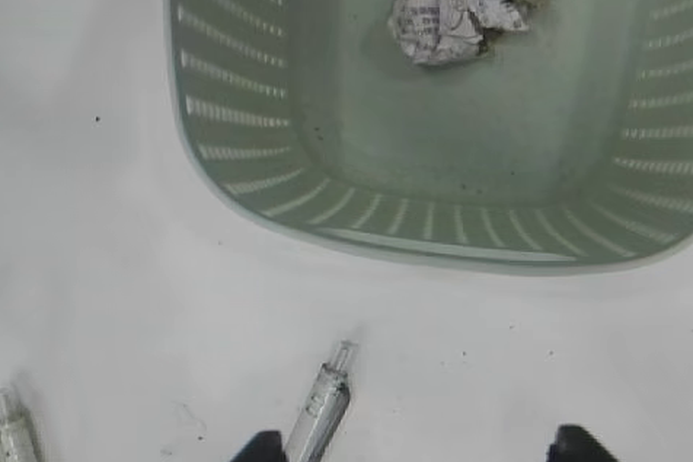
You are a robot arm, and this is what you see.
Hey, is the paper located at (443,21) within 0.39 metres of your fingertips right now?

Yes

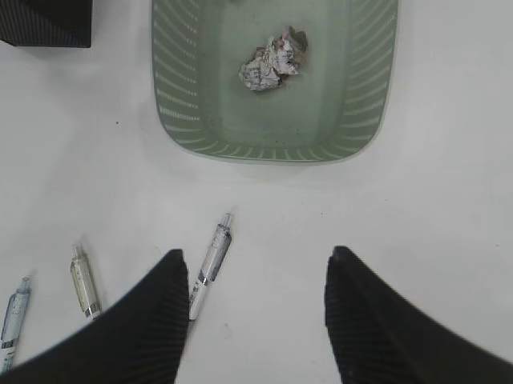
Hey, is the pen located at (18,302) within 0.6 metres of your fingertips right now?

Yes

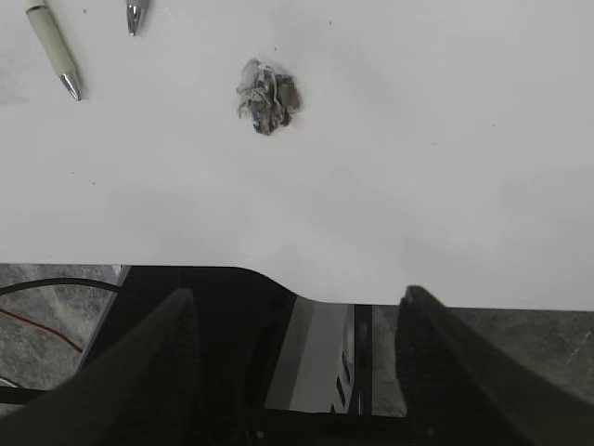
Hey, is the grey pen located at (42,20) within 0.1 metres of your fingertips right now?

No

